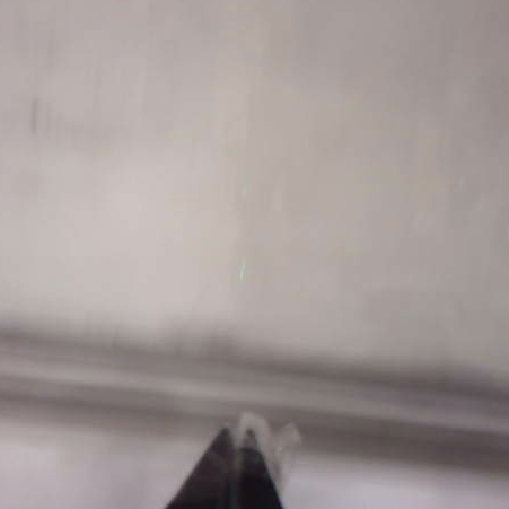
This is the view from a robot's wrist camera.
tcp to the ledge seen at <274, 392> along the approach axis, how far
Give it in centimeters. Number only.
26
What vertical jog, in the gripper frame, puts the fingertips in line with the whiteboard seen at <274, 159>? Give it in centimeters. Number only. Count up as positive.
-6
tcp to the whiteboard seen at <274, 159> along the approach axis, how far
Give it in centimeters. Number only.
31
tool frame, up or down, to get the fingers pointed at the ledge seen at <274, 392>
down
